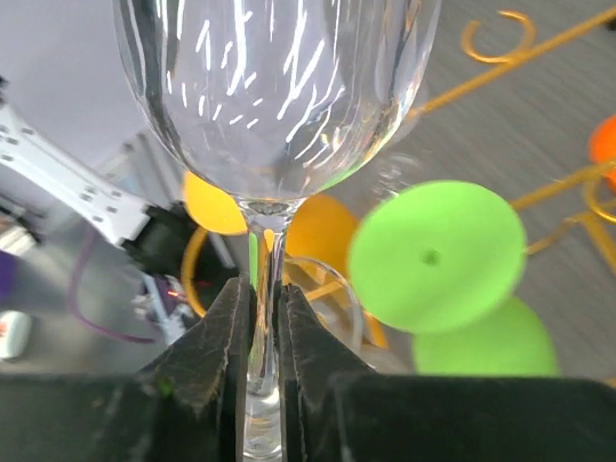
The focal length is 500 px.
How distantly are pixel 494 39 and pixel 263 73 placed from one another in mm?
676

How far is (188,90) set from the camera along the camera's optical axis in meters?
0.094

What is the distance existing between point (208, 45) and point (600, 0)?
0.720 meters

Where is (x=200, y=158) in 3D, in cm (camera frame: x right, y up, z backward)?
(-2.3, 1.5, -10.3)

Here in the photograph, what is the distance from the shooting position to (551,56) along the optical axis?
634 millimetres

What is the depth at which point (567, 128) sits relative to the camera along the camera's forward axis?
58.6 centimetres

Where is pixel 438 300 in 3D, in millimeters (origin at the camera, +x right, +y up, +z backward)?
(53, -28, -207)

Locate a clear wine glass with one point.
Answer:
(279, 63)

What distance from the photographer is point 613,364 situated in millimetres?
475

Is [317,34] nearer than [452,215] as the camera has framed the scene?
Yes

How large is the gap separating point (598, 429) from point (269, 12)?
0.247ft

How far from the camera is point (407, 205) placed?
0.782 ft

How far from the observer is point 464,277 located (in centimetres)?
20.8

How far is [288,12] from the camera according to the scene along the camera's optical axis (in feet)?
0.275

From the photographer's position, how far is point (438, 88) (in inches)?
26.57

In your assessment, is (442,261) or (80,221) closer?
(442,261)

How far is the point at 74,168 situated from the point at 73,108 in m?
0.302

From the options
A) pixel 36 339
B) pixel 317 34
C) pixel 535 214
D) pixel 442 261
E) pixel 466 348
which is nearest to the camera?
pixel 317 34
